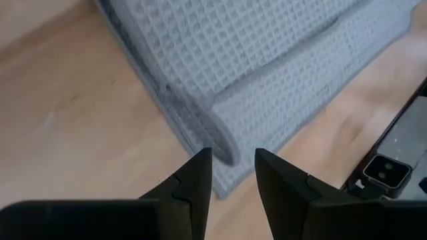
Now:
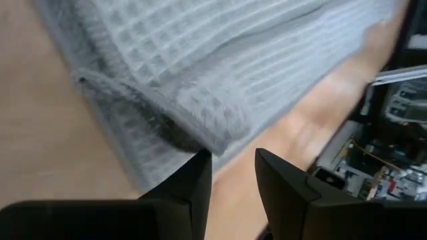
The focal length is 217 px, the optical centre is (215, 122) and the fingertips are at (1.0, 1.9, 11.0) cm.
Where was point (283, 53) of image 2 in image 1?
[304, 67]
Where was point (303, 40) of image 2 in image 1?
[323, 51]
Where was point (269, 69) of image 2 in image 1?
[291, 83]
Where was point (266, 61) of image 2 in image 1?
[287, 77]
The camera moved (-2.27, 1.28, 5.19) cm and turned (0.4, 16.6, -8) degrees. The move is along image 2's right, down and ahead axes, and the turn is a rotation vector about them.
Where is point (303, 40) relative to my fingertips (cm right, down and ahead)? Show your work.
In image 1: (323, 51)
Lens distortion: small
With the camera's turn undone = (323, 51) rotated by (-0.4, -16.6, 8) degrees = (260, 69)
Disparity in x = 260 - 303 = -43 px
Pixels from centre = 260 - 215 = 45 px
Depth = (focal length * move right - pixels from centre * move ahead) / disparity = (217 * (-2.27) - 45 * 5.19) / (-43) = (-492.59 - 233.55) / (-43) = -726.14 / (-43) = 16.9 cm
Right of the camera ≈ 7.0 cm
Down from the camera ≈ -6.5 cm
Offset = (right, down, depth) - fingertips = (7.0, -6.5, 16.9) - (1.0, 1.9, 11.0) = (6.0, -8.4, 5.9) cm
Between the fingers? no
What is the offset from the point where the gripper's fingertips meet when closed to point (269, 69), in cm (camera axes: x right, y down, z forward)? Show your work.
In image 1: (291, 83)
Lens distortion: small
With the camera's turn undone = (291, 83) rotated by (-0.4, -16.6, 8) degrees = (230, 93)
Disparity in x = 230 - 269 = -39 px
Pixels from centre = 230 - 215 = 15 px
Depth = (focal length * move right - pixels from centre * move ahead) / disparity = (217 * (-2.27) - 15 * 5.19) / (-39) = (-492.59 - 77.85) / (-39) = -570.44 / (-39) = 14.6 cm
Right of the camera = (x - centre x) * depth / focal length = (269 - 215) * 14.6 / 217 = 3.6 cm
Down from the camera = (y - centre y) * depth / focal length = (69 - 122) * 14.6 / 217 = -3.6 cm
Offset = (right, down, depth) - fingertips = (3.6, -3.6, 14.6) - (1.0, 1.9, 11.0) = (2.6, -5.5, 3.6) cm
Between the fingers? no
